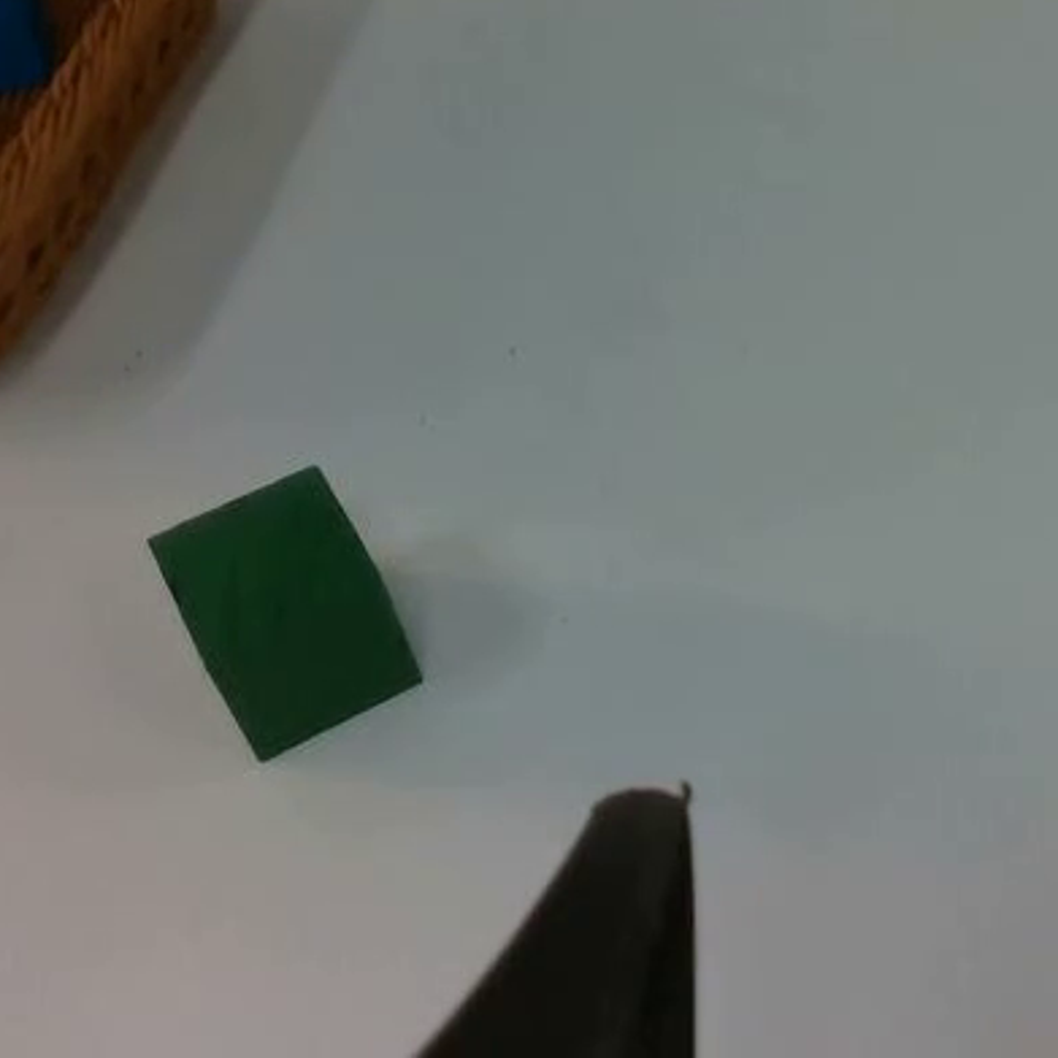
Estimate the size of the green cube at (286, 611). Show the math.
True size: about 6.7 cm
Opposite edges: (233, 504), (342, 721)
Size in pixels = sqrt((342 - 233)^2 + (721 - 504)^2) = 243 px
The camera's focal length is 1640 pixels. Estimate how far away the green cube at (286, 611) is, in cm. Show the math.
Distance from the camera = focal length * true size / size in pixels = 1640 * 6.7 / 243 = 45.2 cm
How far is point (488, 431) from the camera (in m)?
0.531
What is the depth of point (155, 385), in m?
0.554
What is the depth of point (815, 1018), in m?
0.400
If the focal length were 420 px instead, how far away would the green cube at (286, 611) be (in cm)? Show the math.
Distance from the camera = focal length * true size / size in pixels = 420 * 6.7 / 243 = 11.6 cm
